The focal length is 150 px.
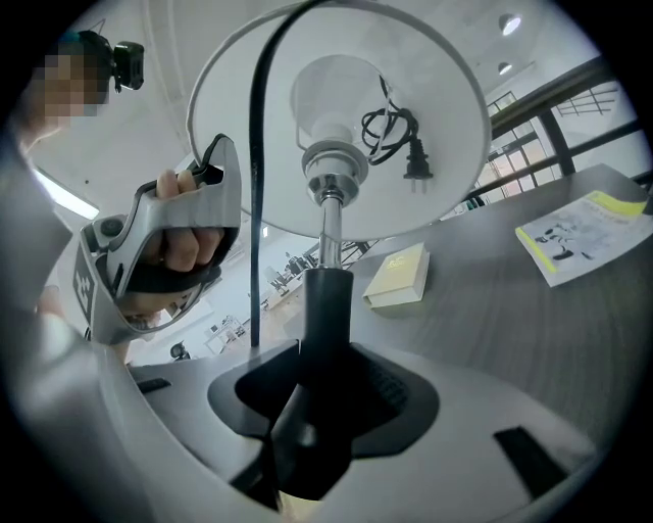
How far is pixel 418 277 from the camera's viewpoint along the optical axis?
0.332 metres

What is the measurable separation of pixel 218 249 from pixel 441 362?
30.6cm

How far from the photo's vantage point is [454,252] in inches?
14.12

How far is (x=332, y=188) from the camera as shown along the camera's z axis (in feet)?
0.314

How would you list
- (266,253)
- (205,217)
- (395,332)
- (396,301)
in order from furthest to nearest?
(266,253)
(396,301)
(395,332)
(205,217)

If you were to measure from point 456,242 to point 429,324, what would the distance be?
302mm

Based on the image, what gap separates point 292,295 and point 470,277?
1.650m

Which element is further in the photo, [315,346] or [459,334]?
[459,334]

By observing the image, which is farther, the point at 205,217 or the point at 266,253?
the point at 266,253

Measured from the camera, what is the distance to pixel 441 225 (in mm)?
560

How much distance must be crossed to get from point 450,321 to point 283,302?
5.349 ft

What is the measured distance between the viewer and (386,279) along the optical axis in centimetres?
40.8

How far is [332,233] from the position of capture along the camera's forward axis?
3.56 inches

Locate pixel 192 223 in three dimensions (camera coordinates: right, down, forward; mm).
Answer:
(-69, -19, 64)

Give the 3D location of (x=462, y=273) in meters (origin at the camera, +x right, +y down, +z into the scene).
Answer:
(0.305, 0.028, 0.281)

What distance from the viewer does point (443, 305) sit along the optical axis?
0.256m

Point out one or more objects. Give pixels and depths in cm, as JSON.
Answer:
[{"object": "black stem", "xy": [323, 306], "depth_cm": 8.2}]

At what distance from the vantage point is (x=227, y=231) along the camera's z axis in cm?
10.2
